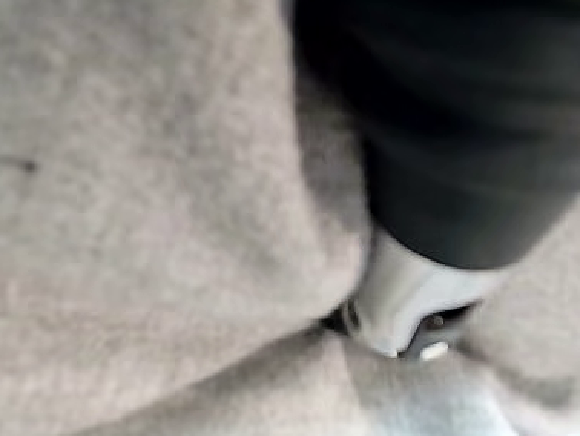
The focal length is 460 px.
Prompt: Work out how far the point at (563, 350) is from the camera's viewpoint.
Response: 93 mm

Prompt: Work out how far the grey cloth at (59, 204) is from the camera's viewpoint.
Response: 53 mm

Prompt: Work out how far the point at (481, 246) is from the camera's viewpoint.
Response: 66 mm

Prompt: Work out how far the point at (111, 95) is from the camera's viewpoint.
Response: 48 mm

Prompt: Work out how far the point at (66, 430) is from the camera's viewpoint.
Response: 65 mm

